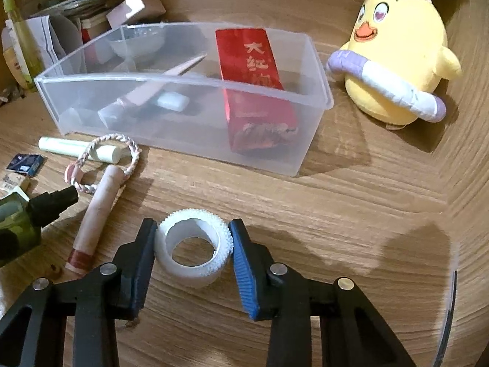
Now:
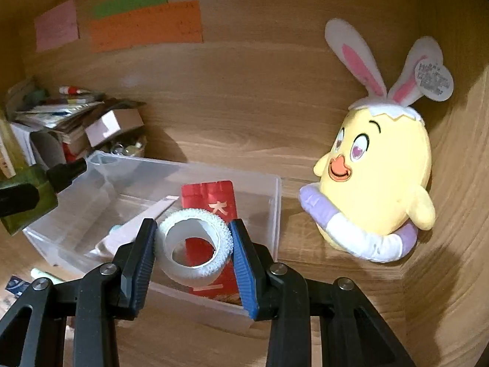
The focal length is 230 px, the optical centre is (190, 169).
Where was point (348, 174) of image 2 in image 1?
[373, 33]
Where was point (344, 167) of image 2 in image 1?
[369, 29]
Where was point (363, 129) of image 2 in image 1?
out of view
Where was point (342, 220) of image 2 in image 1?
[376, 65]
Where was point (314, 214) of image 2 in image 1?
[347, 63]
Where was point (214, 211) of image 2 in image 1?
[249, 50]
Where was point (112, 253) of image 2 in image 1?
[136, 103]
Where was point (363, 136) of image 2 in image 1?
[382, 4]
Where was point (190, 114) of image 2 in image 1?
out of view
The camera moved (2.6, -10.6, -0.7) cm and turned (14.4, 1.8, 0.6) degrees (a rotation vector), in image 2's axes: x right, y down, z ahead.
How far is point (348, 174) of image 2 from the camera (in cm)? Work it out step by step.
Same point in image 1: (373, 33)
Lens distortion: too large to triangulate
Estimated depth: about 19.1 cm
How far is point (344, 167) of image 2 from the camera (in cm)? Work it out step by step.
Same point in image 1: (369, 29)
Lens distortion: too large to triangulate
Estimated depth: about 19.7 cm
